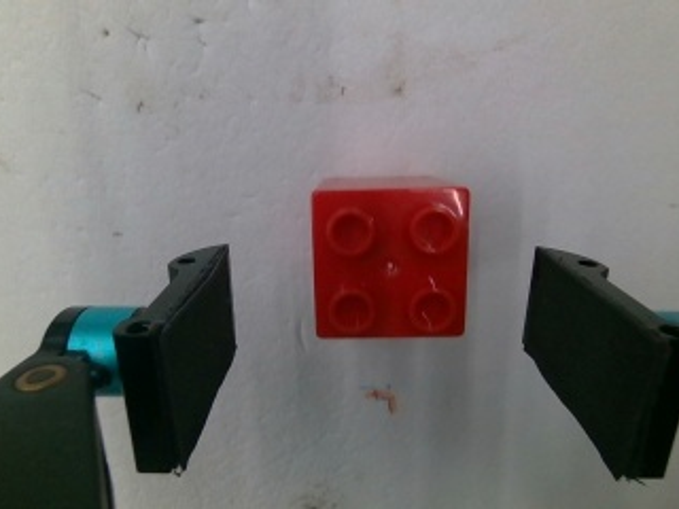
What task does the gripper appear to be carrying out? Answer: It seems to be lining up to grasp a red toy block, or to have just let it go.
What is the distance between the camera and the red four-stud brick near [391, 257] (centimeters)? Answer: 9.4
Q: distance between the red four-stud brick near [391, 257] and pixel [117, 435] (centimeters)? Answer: 10.3
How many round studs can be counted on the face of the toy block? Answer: Four studs
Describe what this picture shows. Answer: A red toy brick sits on a scuffed white surface between the two open black jaws of a gripper with blue metallic parts.
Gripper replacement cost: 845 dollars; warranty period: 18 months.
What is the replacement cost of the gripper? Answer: 845 dollars
